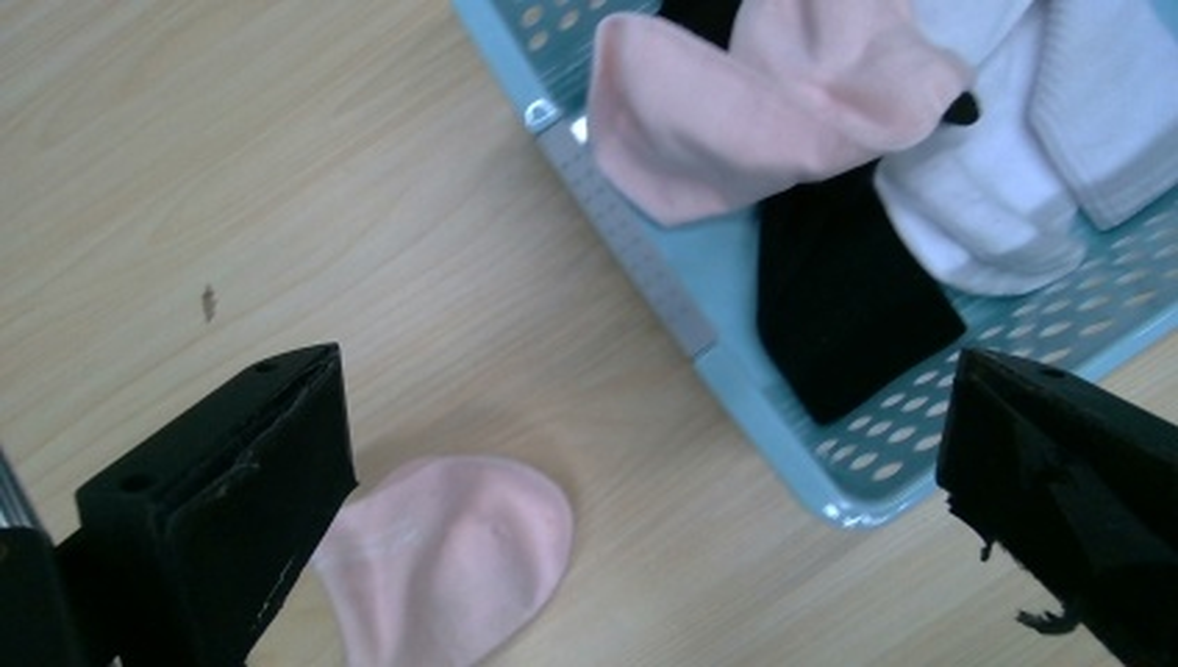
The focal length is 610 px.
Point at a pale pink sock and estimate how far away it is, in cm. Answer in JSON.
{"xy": [720, 126], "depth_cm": 21.1}
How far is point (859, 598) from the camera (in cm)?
24.4
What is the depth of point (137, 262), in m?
0.27
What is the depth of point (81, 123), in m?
0.27
